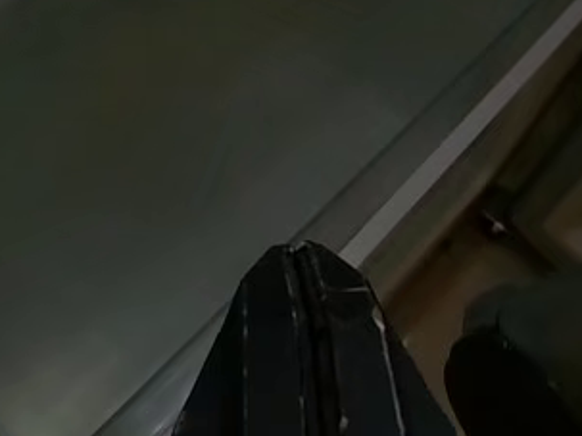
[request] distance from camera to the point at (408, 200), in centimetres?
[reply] about 42.8 cm
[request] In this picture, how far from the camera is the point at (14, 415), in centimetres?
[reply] about 36.0 cm
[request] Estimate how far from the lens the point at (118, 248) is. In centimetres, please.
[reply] about 40.7 cm
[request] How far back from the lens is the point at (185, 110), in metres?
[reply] about 0.452 m
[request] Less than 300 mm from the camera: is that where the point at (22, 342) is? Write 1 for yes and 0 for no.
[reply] 0
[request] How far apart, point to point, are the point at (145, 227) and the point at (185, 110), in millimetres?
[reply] about 79 mm
